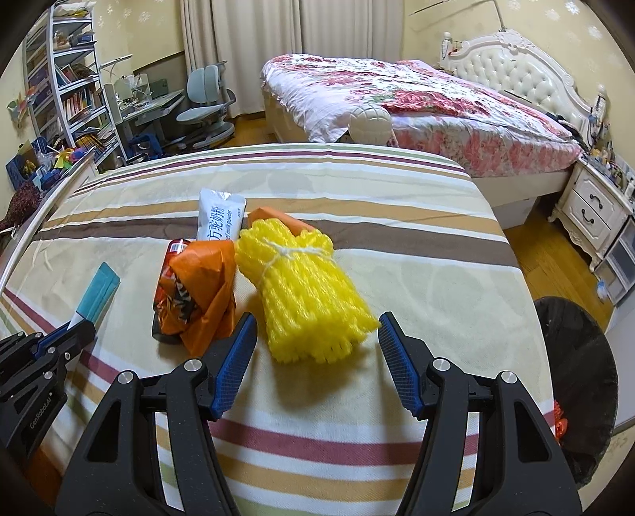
The actual distance between the surface at (446,214) and the surface at (491,337) is close to 120 millimetres.
From the viewpoint of this photo, the surface at (446,214) is 200 millimetres away.
The estimated distance from the surface at (142,157) to the surface at (135,168) is 1477 millimetres.
Of the surface at (142,157) and the surface at (228,324), nearest the camera position is the surface at (228,324).
Out of the surface at (491,337) and the surface at (518,170), closest to the camera is the surface at (491,337).
The camera sees the surface at (289,424) at a depth of 98 millimetres.
The range from the camera to the surface at (135,168) is 325 millimetres.
The distance of the surface at (518,170) from the surface at (228,324) is about 1115 millimetres.
